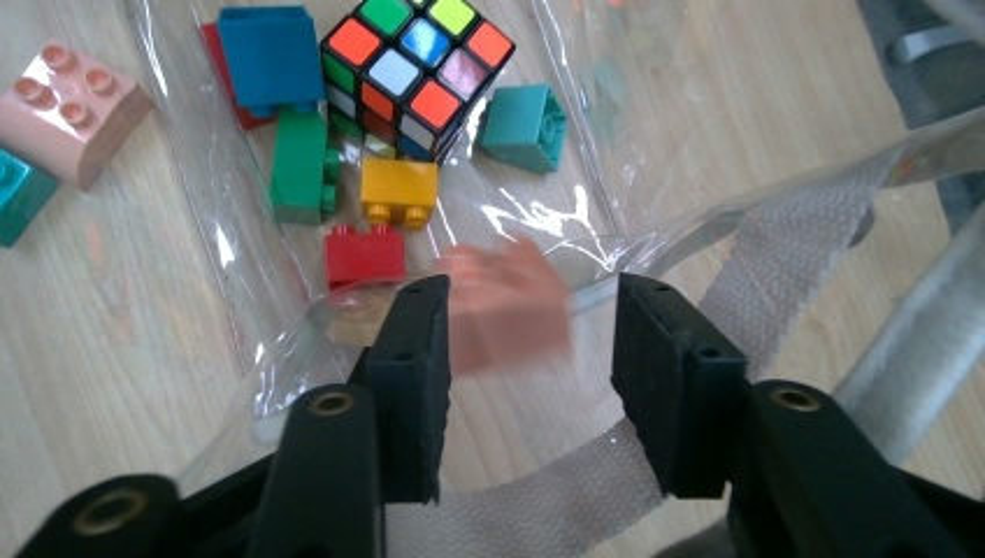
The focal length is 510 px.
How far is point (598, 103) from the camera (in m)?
0.281
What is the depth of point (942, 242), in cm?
34.9
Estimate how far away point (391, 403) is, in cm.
6.9
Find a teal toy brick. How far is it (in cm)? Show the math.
Location: (523, 122)
Opposite edges: (514, 166), (534, 87)
Size in pixels = √((534 - 514)² + (166 - 87)²) = 81 px
True size ≈ 3.8 cm
Distance = focal length × true size / size in pixels = 510 × 3.8 / 81 = 23.9 cm
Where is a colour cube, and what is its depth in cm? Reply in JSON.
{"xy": [414, 54], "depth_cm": 19.2}
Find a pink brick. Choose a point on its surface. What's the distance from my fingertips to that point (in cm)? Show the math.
Where the fingertips would meet: pixel (532, 308), depth ≈ 11.2 cm
Pink brick: pixel (73, 105), depth ≈ 19.0 cm
Ahead = object depth - fingertip depth = 19.0 - 11.2 = 7.8 cm
Right of the fingertips ≈ -16.7 cm
Down from the fingertips ≈ -7.2 cm
Distance = √(ahead² + right² + down²) = √(7.8² + (-16.7)² + (-7.2)²) = 19.8 cm
